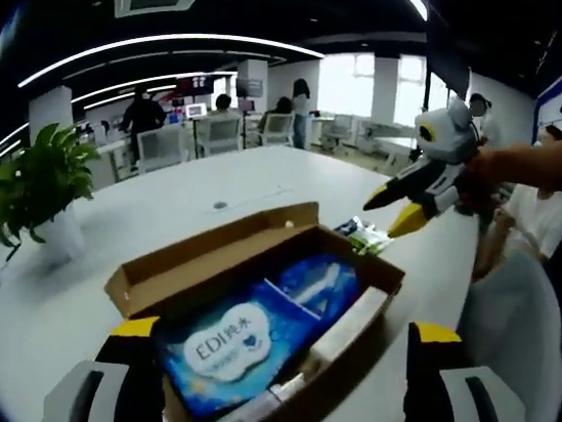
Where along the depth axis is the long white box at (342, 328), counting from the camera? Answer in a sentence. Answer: That's 195 mm.
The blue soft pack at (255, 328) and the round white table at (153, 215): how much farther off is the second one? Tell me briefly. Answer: Just about 319 mm.
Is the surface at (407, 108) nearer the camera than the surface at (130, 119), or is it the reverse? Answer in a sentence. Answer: That's the surface at (130, 119).
